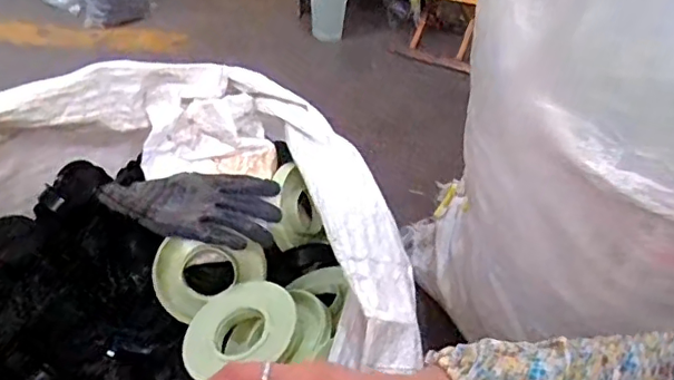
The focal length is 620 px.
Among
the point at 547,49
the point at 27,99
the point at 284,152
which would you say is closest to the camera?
the point at 547,49

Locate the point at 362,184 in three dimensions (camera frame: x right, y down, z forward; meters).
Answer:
(0.031, -0.007, 0.740)

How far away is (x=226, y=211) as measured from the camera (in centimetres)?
75.8

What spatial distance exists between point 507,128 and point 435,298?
65.3cm

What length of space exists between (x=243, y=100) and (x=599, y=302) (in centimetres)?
52.0

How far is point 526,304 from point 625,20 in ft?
1.270

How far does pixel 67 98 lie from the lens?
2.396 feet

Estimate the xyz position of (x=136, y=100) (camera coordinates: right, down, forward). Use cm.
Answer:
(-25.7, -11.5, 82.4)

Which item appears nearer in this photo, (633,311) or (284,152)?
(633,311)

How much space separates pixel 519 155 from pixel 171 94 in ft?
1.518

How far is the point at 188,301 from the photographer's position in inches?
30.30

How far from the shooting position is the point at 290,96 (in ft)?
2.801

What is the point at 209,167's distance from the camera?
86.6cm

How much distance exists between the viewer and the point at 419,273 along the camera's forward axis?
1268mm

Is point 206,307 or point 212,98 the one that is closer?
point 206,307

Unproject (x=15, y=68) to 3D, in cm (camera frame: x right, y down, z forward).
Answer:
(-126.0, -47.9, 255.0)

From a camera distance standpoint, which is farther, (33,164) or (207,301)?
(33,164)

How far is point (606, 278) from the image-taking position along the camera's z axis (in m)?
0.578

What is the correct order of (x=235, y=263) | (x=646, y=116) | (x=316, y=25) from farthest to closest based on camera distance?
(x=316, y=25) > (x=235, y=263) > (x=646, y=116)

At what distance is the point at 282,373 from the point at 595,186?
32.3cm

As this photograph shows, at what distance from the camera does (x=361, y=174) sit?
29.83 inches

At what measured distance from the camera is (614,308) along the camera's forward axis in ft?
1.925

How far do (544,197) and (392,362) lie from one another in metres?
0.223
